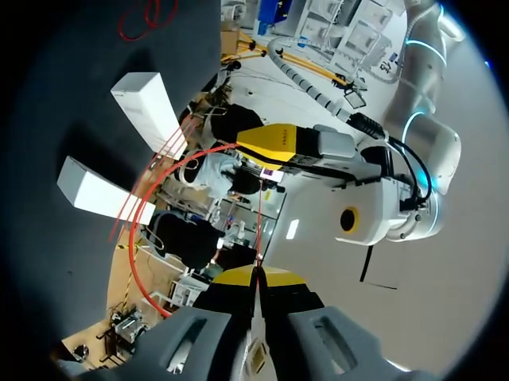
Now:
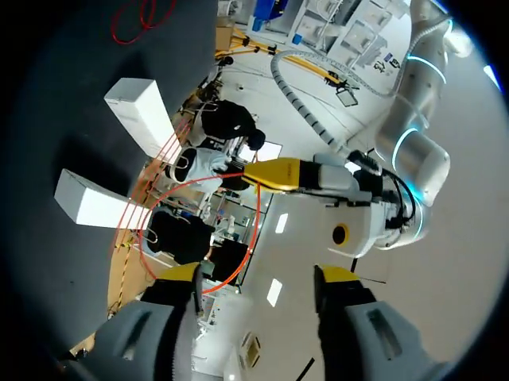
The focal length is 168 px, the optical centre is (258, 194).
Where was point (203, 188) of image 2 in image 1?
[214, 192]
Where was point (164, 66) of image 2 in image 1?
[169, 64]
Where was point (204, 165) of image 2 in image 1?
[214, 167]
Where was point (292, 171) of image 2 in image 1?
[287, 138]
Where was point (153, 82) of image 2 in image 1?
[158, 74]
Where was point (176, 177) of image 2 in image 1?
[185, 178]
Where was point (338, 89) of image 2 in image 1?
[346, 91]
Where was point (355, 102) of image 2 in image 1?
[364, 103]
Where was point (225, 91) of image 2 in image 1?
[234, 96]
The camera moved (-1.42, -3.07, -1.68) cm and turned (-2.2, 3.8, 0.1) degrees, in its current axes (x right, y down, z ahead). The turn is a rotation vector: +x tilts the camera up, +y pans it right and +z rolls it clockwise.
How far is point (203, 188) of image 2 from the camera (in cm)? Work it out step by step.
Same point in image 1: (214, 192)
Lens distortion: small
With the camera's turn undone = (214, 192) rotated by (2.2, -3.8, -0.1) degrees = (202, 186)
Parallax in y = 186 - 188 = -2 px, too small to triangulate
Estimated depth: about 143.1 cm
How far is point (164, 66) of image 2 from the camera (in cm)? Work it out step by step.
Same point in image 1: (169, 64)
Lens distortion: too large to triangulate
Estimated depth: about 30.1 cm
